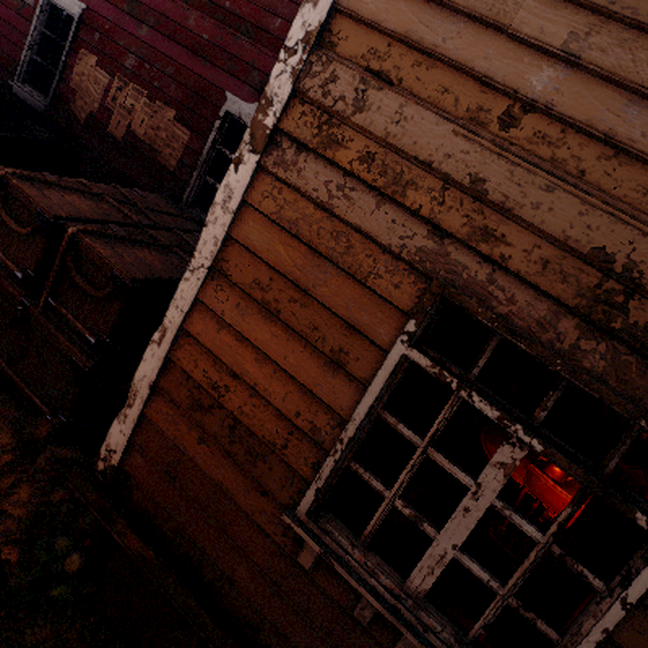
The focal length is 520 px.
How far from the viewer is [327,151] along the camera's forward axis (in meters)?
2.60

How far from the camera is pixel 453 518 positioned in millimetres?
2464

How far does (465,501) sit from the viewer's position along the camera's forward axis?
2.43 meters

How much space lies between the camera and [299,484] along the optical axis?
2870 millimetres

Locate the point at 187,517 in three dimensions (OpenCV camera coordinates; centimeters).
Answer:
(-80, 115, 330)

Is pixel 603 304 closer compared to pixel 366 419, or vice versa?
pixel 603 304

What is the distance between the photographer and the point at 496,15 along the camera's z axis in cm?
212

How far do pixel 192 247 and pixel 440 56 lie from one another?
4.10 meters

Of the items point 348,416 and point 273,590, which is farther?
point 273,590

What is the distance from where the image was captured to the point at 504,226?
2190 millimetres

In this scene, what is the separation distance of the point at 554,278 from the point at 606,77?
83 centimetres

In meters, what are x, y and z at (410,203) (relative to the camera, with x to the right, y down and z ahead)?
(0.41, -0.57, 2.39)

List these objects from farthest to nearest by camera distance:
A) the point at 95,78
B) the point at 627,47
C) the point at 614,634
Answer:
the point at 95,78, the point at 614,634, the point at 627,47

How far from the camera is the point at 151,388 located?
3346mm

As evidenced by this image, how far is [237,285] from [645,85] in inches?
85.1

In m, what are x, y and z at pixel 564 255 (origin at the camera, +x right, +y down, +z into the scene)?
(1.02, -0.29, 2.08)

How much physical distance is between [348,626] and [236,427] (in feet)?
3.92

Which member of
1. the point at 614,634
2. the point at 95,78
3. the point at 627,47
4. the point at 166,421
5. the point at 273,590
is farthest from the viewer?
the point at 95,78

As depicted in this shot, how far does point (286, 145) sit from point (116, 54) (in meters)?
6.13

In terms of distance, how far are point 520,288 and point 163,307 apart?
3815 mm

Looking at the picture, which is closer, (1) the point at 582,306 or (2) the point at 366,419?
(1) the point at 582,306

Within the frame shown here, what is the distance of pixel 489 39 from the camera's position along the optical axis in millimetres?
2153

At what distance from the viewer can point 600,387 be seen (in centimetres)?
201
